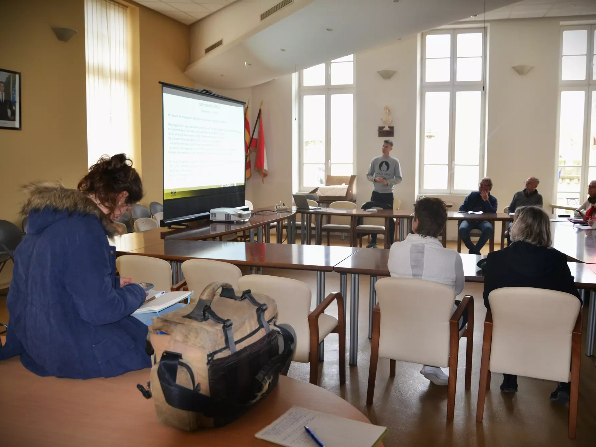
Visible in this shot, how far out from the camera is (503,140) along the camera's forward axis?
29.5ft

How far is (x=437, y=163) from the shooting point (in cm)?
963

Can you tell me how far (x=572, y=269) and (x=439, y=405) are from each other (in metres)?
1.32

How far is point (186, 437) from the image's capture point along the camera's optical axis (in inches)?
50.7

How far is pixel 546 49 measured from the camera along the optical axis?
8616 mm

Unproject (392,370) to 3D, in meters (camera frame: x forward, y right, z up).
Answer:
(3.34, 0.64, -1.00)

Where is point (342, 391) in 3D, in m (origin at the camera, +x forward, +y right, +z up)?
(3.12, 0.28, -1.06)

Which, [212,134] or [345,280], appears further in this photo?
[212,134]

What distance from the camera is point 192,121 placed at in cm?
554

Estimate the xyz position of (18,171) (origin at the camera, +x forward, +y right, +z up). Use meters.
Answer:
(5.96, -3.30, 0.61)

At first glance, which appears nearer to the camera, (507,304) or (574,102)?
(507,304)

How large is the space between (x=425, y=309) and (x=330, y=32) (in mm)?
4846

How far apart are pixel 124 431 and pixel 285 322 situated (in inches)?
63.9

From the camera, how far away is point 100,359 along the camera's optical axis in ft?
5.56

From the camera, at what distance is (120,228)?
8.34 ft

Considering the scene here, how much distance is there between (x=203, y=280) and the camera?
3201mm

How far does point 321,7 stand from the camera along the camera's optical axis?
5619 mm

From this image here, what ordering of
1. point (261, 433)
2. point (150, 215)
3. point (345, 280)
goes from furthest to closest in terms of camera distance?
point (150, 215) → point (345, 280) → point (261, 433)

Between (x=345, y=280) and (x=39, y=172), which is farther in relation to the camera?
(x=39, y=172)

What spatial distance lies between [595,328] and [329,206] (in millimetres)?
4930

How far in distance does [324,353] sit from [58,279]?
2.41 m

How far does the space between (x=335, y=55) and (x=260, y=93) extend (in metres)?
2.78

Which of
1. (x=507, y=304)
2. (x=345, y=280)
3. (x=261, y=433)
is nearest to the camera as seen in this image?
(x=261, y=433)
